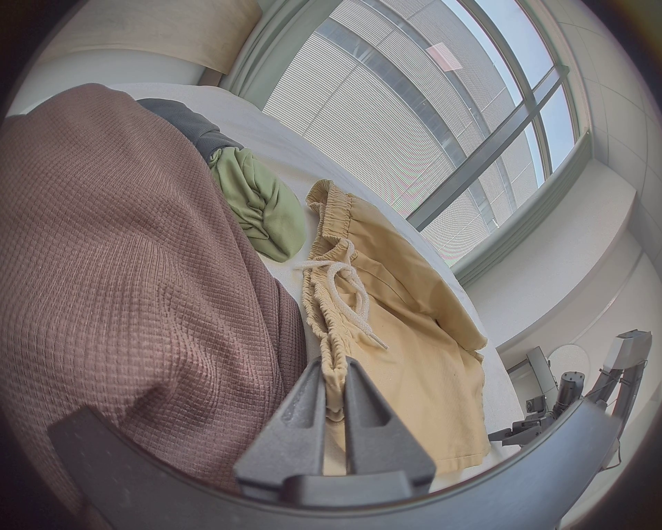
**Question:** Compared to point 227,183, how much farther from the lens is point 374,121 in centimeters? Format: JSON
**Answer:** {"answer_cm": 77.3}

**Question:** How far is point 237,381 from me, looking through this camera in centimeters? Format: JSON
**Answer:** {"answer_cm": 6.6}

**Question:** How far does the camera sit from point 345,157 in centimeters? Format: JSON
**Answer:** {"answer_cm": 104.0}

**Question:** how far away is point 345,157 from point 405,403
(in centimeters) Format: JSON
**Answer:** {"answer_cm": 122.4}

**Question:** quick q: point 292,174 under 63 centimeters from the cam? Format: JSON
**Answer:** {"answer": true}

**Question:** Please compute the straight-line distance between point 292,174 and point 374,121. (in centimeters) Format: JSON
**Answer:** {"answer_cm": 99.5}

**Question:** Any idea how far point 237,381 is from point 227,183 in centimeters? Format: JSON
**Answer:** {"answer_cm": 14.5}

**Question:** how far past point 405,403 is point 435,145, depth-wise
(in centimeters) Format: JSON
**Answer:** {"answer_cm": 80.9}

